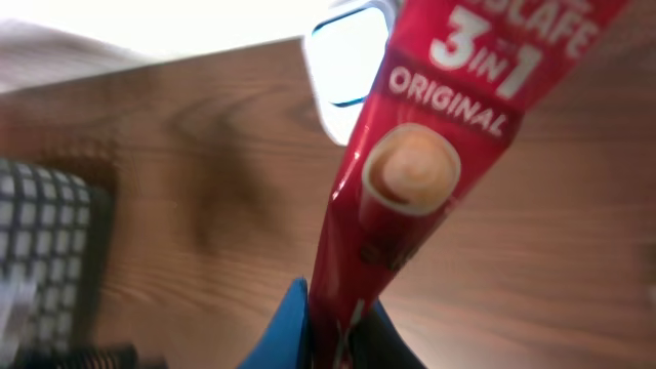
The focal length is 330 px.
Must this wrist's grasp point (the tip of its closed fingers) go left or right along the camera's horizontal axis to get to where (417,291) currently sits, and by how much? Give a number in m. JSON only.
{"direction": "right", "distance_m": 0.097}

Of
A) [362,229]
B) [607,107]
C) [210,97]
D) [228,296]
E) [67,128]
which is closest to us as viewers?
[362,229]

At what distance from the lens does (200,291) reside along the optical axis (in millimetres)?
435

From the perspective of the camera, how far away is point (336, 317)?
68 millimetres

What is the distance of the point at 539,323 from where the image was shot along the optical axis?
30.6cm

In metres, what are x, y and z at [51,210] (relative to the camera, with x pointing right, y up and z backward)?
(-0.341, -0.035, -0.411)

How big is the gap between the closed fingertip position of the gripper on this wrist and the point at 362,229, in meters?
0.043

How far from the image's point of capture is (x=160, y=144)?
19.34 inches

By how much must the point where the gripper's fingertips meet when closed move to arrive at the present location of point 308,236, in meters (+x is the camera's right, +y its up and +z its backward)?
(-0.020, -0.028, -0.299)

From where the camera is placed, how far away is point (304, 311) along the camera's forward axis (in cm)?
7.6

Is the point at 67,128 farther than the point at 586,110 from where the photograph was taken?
Yes

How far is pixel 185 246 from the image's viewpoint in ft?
1.484

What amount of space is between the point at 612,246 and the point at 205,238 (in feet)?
1.452

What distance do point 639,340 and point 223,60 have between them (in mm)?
548

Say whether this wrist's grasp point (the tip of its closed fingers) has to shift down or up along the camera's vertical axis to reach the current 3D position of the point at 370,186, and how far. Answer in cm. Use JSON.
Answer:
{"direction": "up", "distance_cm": 3.4}

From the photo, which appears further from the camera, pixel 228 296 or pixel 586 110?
pixel 228 296

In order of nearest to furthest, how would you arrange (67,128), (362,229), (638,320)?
(362,229) < (638,320) < (67,128)

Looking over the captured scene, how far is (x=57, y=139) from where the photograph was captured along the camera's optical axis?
1.879ft

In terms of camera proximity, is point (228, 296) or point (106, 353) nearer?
point (106, 353)

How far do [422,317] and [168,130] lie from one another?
1.387ft

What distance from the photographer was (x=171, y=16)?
40.0 centimetres

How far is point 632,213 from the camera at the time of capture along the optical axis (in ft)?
0.960

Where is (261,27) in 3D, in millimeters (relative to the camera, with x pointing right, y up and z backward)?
(-79, 196, -416)

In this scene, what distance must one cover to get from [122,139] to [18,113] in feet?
0.939

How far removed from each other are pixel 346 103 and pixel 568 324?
0.949 feet

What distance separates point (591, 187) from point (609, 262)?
0.226 ft

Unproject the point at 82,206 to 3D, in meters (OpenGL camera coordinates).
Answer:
(-0.332, -0.032, -0.451)
